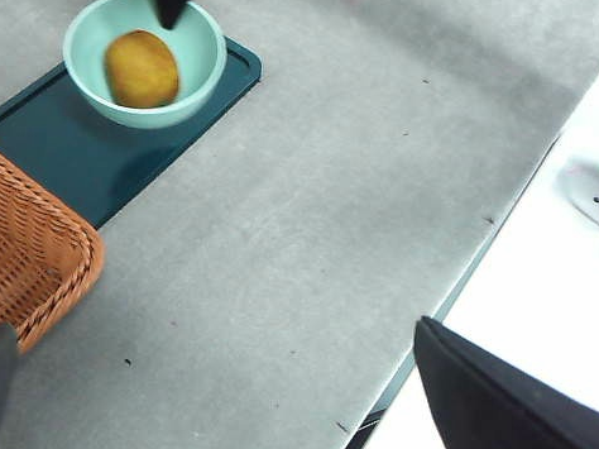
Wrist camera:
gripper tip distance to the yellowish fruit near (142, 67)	16.0 inches.
